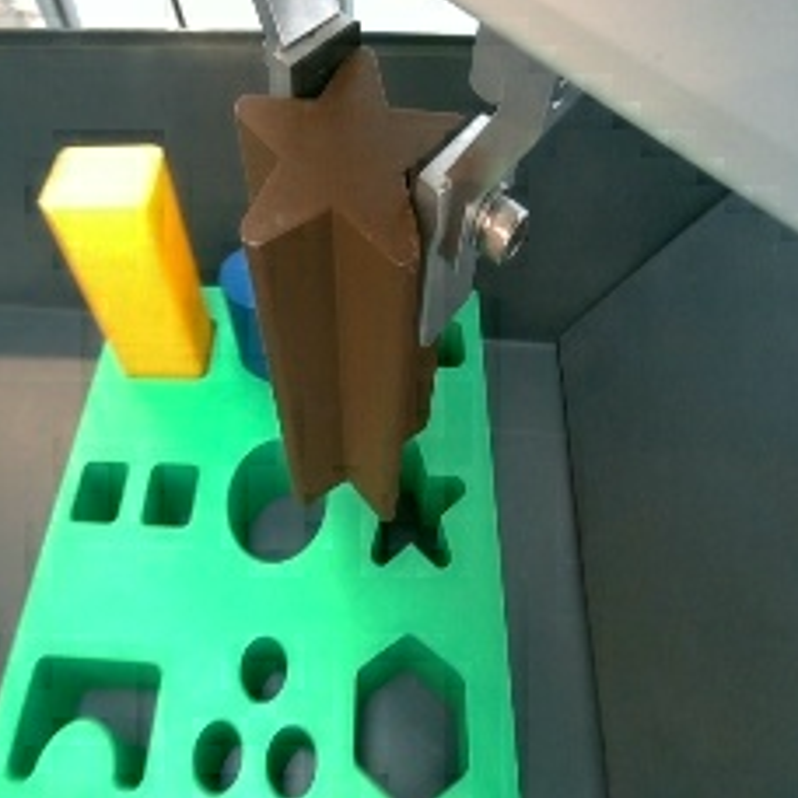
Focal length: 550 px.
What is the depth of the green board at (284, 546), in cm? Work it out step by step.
Physical size: about 22.5 cm
Edge pixels: (47, 546), (495, 546)
Size in pixels = 495 - 47 = 448 px
Depth = focal length * physical size / size in pixels = 550 * 22.5 / 448 = 27.6 cm
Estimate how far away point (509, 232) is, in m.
0.12
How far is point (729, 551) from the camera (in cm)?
24.7
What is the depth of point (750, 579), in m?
0.24
